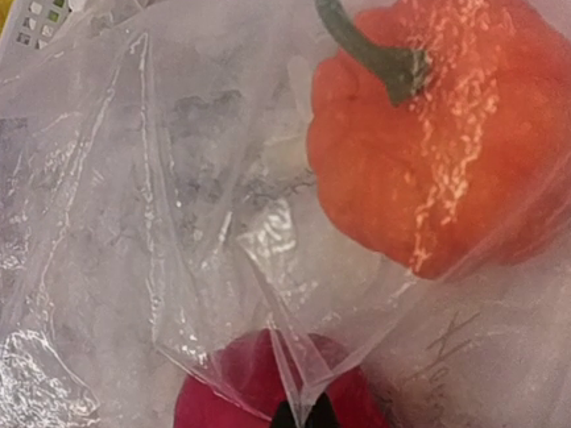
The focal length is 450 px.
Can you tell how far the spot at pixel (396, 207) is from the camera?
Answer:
Roughly 0.103 meters
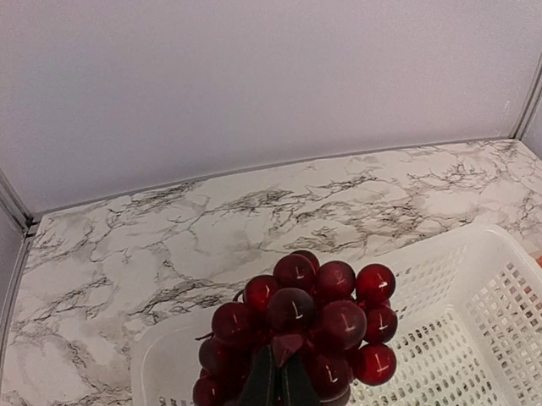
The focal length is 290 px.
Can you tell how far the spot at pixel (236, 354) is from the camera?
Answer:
Roughly 0.107 meters
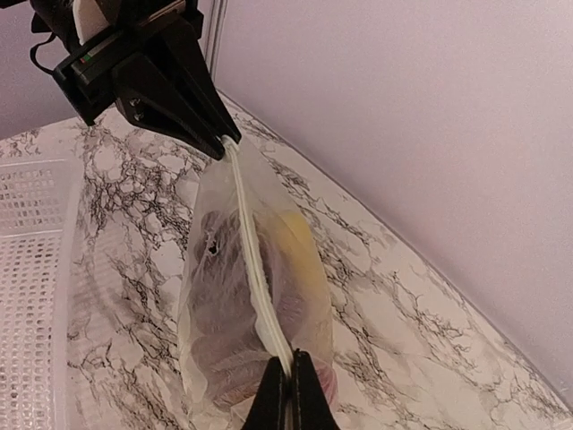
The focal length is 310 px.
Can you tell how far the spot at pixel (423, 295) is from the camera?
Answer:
Roughly 0.424 meters
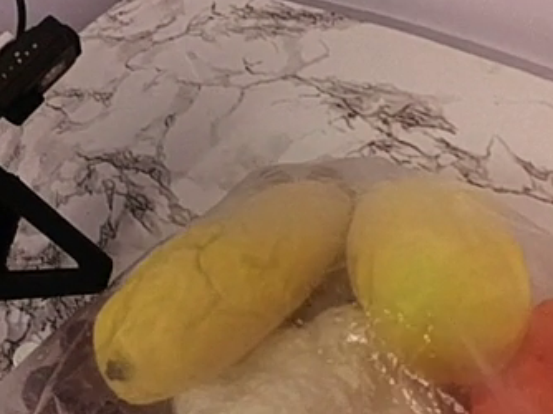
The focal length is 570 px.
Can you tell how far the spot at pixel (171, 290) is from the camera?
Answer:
Roughly 0.165 meters
